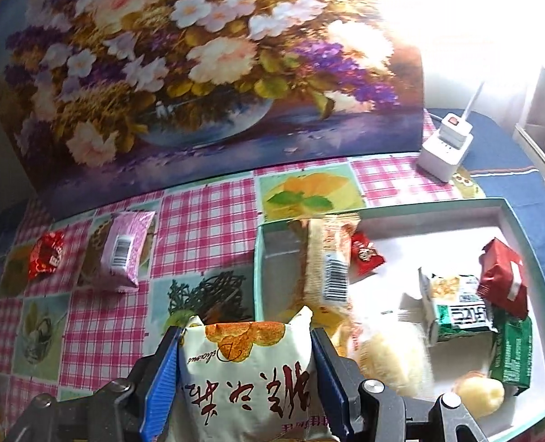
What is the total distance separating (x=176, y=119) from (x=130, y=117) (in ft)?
0.195

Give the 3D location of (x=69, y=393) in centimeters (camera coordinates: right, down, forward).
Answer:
(-21.7, 18.0, 19.2)

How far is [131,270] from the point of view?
0.831 feet

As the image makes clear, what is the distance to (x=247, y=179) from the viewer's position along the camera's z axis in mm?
343

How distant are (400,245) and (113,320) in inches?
12.09

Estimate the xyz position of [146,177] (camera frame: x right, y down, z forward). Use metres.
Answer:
(-0.169, -0.064, 0.345)

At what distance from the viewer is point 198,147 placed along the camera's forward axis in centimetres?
32.7

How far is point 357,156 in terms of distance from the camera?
1.128ft

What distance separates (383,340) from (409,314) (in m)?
0.065

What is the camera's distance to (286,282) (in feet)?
0.808

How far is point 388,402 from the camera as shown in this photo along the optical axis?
2.47 inches

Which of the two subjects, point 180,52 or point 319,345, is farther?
point 180,52

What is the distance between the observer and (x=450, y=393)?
62mm

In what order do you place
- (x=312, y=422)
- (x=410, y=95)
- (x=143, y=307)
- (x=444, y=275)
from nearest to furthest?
(x=312, y=422)
(x=444, y=275)
(x=143, y=307)
(x=410, y=95)

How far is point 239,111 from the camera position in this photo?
12.04 inches

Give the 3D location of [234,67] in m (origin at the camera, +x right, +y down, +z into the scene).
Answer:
(-0.037, -0.174, 0.274)

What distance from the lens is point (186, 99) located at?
0.290 m

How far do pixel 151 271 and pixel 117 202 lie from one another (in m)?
0.158

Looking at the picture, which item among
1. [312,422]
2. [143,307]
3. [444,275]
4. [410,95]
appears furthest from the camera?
[410,95]

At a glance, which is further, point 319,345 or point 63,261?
point 63,261

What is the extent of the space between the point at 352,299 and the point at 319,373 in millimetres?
145

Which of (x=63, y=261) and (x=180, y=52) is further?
(x=63, y=261)

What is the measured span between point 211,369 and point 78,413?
0.170ft
